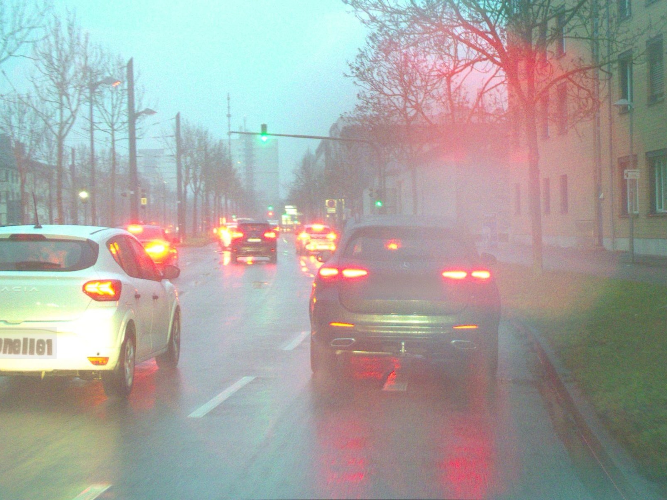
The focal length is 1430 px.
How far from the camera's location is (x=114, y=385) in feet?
37.1

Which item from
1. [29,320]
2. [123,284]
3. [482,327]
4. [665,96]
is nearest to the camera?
[29,320]

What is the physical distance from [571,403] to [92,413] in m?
4.30

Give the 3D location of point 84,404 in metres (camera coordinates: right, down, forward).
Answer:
(-1.97, 1.21, 11.33)

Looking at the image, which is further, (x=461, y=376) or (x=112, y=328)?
(x=461, y=376)

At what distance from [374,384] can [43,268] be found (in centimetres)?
341

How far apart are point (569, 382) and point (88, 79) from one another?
102 ft

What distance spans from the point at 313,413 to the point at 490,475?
171 centimetres

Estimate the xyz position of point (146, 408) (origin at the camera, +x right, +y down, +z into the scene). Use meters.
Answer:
(-1.49, 1.26, 11.44)

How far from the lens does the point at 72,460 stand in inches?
443

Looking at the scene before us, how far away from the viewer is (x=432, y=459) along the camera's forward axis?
13.0 m

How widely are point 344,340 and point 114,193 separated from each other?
9.61 ft

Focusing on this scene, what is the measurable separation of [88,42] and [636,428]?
34911 mm

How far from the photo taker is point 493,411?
42.7 ft

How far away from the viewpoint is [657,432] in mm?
9477

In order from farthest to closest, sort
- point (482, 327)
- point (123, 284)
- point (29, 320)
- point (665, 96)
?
1. point (665, 96)
2. point (482, 327)
3. point (123, 284)
4. point (29, 320)

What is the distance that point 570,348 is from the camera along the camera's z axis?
51.4 ft

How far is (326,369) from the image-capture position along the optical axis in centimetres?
1313

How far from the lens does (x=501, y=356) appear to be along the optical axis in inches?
514

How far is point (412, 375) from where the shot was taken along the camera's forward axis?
42.9 feet

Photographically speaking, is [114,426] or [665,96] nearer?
[114,426]

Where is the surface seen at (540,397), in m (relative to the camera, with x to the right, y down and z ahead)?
(1.88, 1.33, 12.92)

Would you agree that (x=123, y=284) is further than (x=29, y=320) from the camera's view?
Yes
